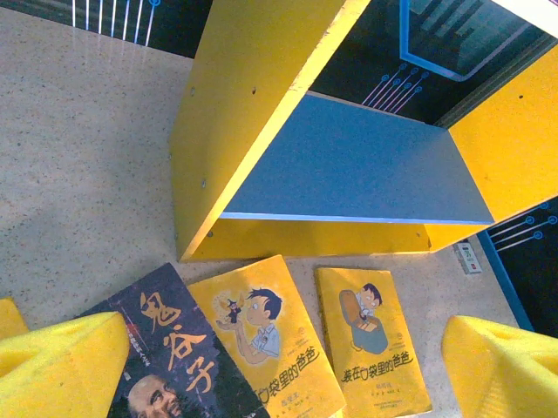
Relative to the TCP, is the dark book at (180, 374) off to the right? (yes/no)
no

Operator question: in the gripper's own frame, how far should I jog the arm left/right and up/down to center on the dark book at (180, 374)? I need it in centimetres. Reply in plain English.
The sideways and vertical offset from the gripper's axis to the dark book at (180, 374) is 10.8 cm left and 24.6 cm down.

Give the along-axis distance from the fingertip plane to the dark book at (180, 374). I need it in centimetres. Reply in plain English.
Counting only the direction the gripper points, the dark book at (180, 374) is ahead of the jaw tips by 16.9 cm.

